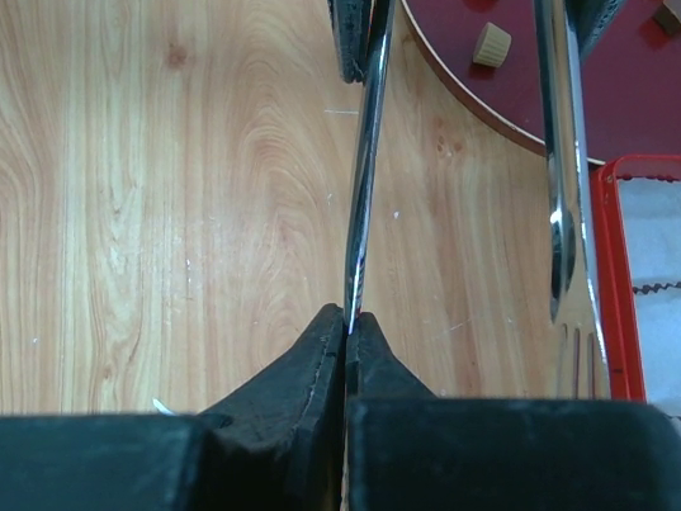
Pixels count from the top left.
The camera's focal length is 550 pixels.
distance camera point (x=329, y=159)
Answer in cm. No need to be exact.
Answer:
32 centimeters
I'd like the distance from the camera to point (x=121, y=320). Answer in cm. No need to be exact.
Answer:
30 centimeters
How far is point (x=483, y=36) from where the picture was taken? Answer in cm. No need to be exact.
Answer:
33 centimeters
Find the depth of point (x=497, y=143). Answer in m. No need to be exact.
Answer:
0.33 meters
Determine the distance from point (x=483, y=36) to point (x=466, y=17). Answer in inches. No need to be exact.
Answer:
1 inch
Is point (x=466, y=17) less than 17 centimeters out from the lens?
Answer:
nope
